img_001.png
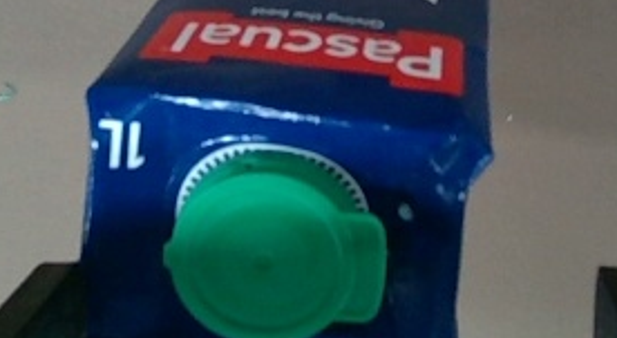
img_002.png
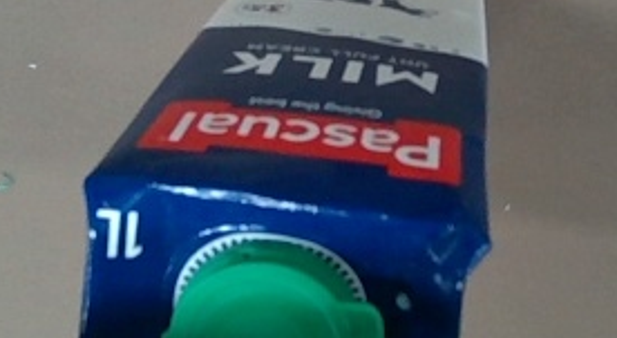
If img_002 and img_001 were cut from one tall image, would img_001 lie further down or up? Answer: down
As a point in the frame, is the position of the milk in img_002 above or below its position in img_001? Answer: below
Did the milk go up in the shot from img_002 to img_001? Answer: yes
